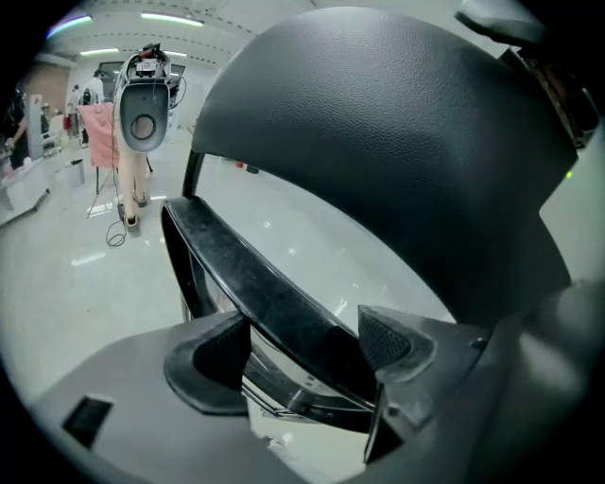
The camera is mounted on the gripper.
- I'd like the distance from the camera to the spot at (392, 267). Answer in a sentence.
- Measured from the camera, the spot at (392, 267) is 1354 mm away.
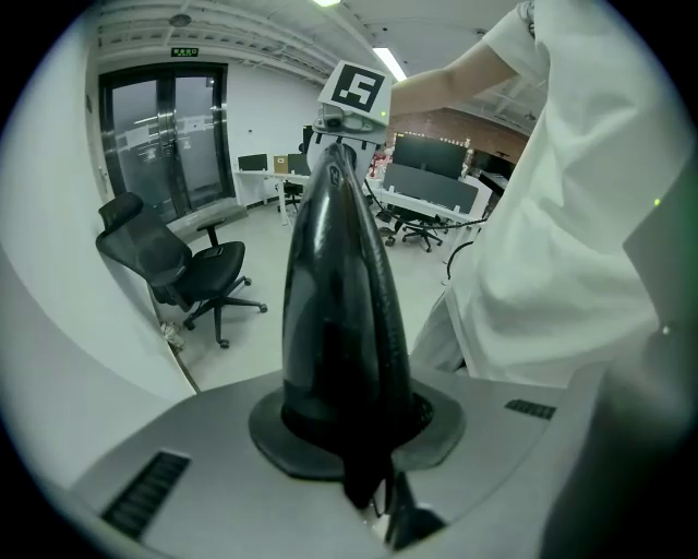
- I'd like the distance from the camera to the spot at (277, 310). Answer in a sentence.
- Measured from the camera, the spot at (277, 310) is 1187 mm away.
